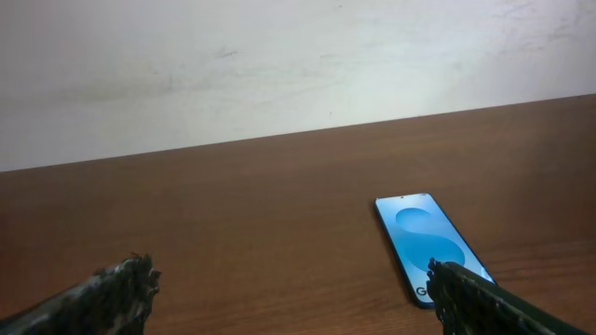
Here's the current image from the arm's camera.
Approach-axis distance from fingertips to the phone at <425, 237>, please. About 193 millimetres, forward only.
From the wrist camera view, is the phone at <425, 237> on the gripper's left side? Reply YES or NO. NO
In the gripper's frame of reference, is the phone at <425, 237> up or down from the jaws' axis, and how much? It's 142 millimetres down in the gripper's frame.
